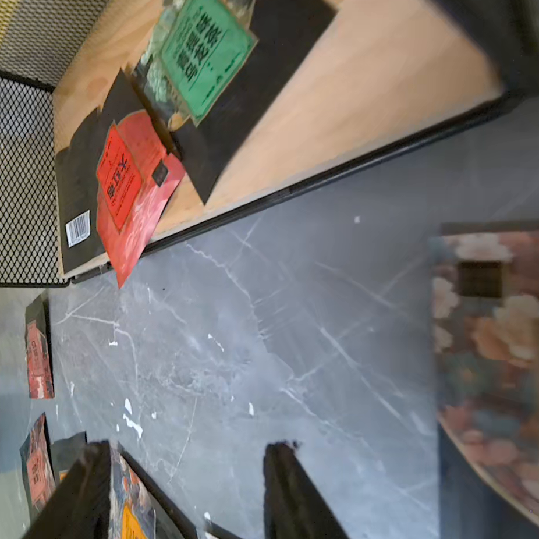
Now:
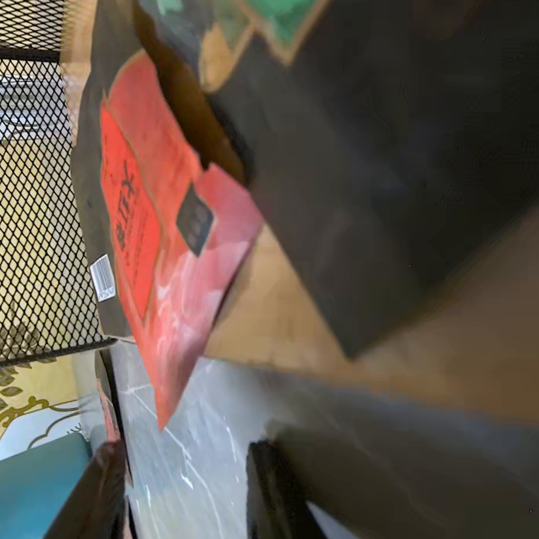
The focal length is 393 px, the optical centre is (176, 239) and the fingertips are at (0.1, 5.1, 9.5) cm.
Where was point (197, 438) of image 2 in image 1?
[126, 308]
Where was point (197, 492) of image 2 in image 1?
[120, 344]
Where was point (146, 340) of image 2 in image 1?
[118, 241]
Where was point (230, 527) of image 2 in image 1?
[141, 345]
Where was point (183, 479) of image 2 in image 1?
[110, 345]
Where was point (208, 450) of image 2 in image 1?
[134, 309]
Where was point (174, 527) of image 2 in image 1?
[94, 389]
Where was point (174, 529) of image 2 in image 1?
[94, 391]
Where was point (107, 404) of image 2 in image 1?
[38, 341]
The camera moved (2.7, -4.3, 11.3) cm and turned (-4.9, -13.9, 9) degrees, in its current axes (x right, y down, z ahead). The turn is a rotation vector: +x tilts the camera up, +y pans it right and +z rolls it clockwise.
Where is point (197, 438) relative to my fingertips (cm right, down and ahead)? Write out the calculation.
Match in image 1: (126, 308)
Lens distortion: small
Without the rotation = (126, 308) rotated by (4.9, 13.9, -9) degrees = (230, 273)
Parallax in y = 273 - 438 = -165 px
Pixels from centre = 273 - 239 = 34 px
Depth = (focal length · move down - pixels from centre · move ahead) / parallax = (393 · (-4.3) - 34 · 11.3) / (-165) = (-1689.9 - 384.2) / (-165) = -2074.1 / (-165) = 12.6 cm
Right of the camera ≈ 0.6 cm
Down from the camera ≈ 5.9 cm
Offset = (right, down, depth) - fingertips = (0.6, 5.9, 12.6) - (0.1, 5.1, 9.5) = (0.5, 0.8, 3.1) cm
Is that point where the fingertips would close? no
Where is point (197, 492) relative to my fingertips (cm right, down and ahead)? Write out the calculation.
Match in image 1: (120, 344)
Lens distortion: small
Without the rotation = (120, 344) rotated by (4.9, 13.9, -9) degrees = (230, 309)
Parallax in y = 309 - 492 = -183 px
Pixels from centre = 309 - 239 = 70 px
Depth = (focal length · move down - pixels from centre · move ahead) / parallax = (393 · (-4.3) - 70 · 11.3) / (-183) = (-1689.9 - 791) / (-183) = -2480.9 / (-183) = 13.6 cm
Right of the camera ≈ 0.7 cm
Down from the camera ≈ 8.2 cm
Offset = (right, down, depth) - fingertips = (0.7, 8.2, 13.6) - (0.1, 5.1, 9.5) = (0.6, 3.1, 4.1) cm
Is that point where the fingertips would close? no
